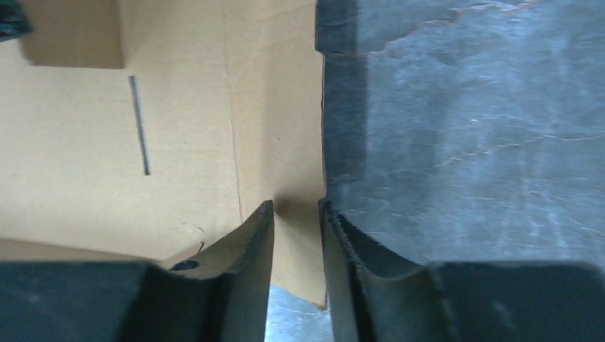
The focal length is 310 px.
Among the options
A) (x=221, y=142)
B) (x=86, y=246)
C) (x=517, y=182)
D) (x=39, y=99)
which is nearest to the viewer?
(x=517, y=182)

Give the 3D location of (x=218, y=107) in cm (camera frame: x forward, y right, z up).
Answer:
(16.4, -4.4, 3.4)

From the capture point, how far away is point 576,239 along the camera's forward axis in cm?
13.2

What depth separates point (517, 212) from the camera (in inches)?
5.36

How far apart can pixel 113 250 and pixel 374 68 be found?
0.21 metres

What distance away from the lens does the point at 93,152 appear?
0.20 metres

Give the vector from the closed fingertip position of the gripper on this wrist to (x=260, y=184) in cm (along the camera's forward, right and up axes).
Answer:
(1.6, -2.0, 1.0)

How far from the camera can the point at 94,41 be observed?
0.533 ft

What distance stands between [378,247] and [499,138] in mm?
84

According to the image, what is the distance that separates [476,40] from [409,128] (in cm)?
4.4

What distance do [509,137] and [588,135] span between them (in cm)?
2.7

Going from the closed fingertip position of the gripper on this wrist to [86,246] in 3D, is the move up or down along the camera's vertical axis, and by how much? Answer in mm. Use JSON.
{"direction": "down", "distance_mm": 38}

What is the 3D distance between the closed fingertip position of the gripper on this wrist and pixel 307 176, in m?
0.02

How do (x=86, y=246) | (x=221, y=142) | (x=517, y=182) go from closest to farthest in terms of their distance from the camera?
(x=517, y=182)
(x=221, y=142)
(x=86, y=246)

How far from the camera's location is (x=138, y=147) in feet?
0.61

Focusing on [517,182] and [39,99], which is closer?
[517,182]

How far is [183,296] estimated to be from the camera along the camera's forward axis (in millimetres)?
42

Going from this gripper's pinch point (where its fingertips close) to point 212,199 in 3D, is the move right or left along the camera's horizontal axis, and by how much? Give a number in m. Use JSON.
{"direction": "left", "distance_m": 0.049}

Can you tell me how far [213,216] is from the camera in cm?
18.2

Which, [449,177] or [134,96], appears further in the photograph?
[134,96]

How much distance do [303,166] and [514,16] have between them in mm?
107

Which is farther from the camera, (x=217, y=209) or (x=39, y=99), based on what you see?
(x=39, y=99)

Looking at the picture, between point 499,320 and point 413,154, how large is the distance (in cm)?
12.0

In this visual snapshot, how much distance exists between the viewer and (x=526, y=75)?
0.12 m

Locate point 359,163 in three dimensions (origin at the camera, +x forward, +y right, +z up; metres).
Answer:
(0.152, 0.029, 0.004)

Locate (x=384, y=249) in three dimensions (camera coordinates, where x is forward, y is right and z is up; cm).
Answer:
(8.7, 2.4, -2.2)

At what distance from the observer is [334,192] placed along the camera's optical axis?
15.9cm
